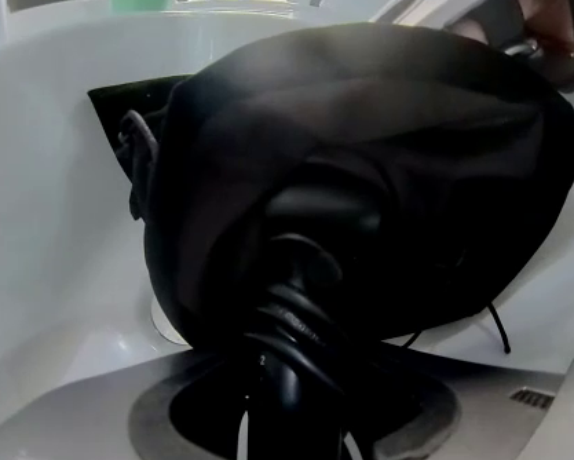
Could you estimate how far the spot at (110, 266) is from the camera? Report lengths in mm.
114 millimeters.
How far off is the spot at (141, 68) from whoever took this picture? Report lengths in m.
Approximately 0.115 meters.
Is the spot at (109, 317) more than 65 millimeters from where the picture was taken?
Yes
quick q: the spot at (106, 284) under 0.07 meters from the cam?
No
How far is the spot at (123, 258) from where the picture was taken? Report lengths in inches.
The depth is 4.8 inches.
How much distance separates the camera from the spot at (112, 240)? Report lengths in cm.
Close to 12.3 centimeters.
